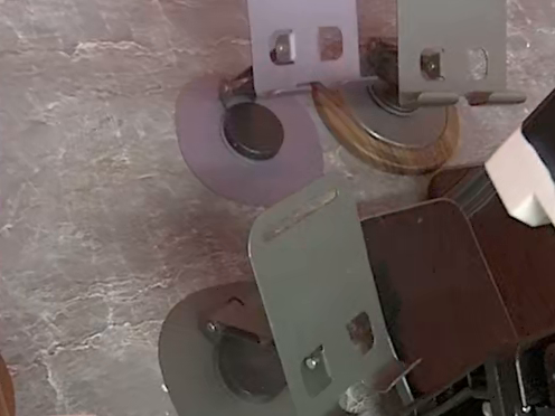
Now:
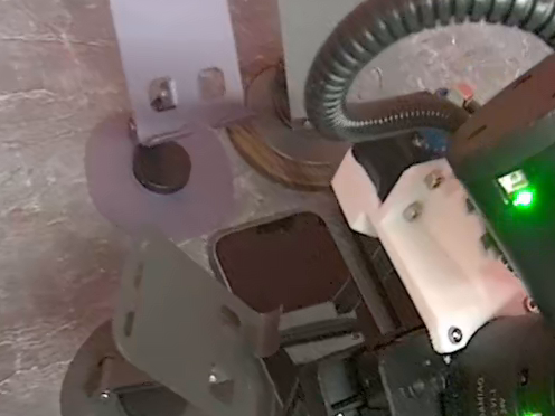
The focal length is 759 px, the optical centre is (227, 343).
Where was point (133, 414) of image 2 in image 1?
[232, 384]
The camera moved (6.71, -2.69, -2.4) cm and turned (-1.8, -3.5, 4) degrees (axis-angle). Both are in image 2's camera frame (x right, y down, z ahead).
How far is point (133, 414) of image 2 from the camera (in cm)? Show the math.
Match in image 1: (232, 384)
Lens distortion: small
With the camera's turn undone = (232, 384) rotated by (1.8, 3.5, -4) degrees = (280, 358)
Shift in x = 280 - 133 = 147 px
Pixels from centre = 280 - 227 = 53 px
Depth = (focal length * move right - pixels from centre * move ahead) / shift = (759 * 6.71 - 53 * (-2.4)) / 147 = (5092.89 - (-127.2)) / 147 = 5220.09 / 147 = 35.5 cm
